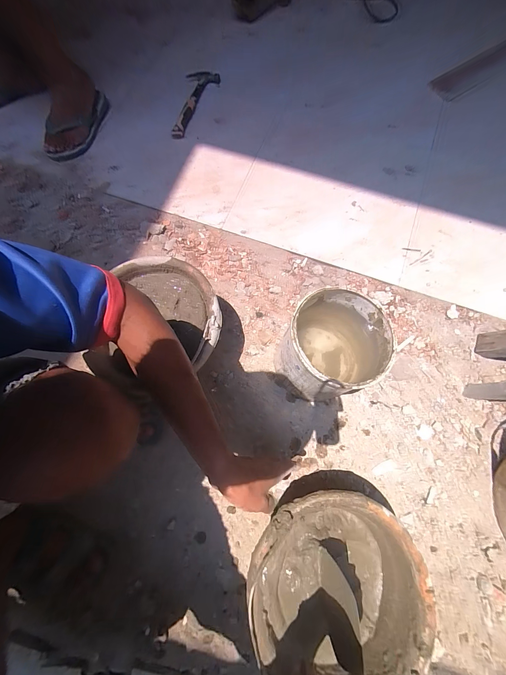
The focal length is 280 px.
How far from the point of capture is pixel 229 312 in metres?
0.668

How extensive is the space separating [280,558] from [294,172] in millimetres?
913

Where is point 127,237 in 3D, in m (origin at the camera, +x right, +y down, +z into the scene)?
(-0.334, -0.266, 0.734)

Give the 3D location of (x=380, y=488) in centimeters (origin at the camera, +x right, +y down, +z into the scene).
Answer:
(25.8, 30.5, 55.8)

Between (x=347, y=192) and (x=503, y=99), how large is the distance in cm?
58.1

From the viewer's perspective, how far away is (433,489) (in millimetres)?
555

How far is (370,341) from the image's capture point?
0.542 meters

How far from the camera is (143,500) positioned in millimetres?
538

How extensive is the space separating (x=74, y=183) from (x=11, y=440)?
0.824 meters

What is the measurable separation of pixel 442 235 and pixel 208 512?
0.884m

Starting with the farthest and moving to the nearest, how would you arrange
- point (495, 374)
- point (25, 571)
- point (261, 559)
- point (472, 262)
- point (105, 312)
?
point (472, 262) → point (495, 374) → point (25, 571) → point (261, 559) → point (105, 312)

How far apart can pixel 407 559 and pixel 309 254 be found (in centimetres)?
64.3

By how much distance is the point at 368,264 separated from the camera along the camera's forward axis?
2.374 ft

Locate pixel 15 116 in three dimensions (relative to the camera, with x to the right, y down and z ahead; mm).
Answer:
(-693, -643, 807)

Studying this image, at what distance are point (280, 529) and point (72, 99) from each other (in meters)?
1.143

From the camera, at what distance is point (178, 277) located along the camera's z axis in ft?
1.772

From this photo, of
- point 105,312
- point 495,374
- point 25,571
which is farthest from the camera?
point 495,374

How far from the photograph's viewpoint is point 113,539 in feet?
1.686

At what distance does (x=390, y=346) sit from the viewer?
484 millimetres

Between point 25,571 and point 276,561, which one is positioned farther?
point 25,571

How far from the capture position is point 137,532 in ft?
1.728

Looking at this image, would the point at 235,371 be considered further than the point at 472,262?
No

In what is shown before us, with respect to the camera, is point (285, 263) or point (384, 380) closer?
point (384, 380)
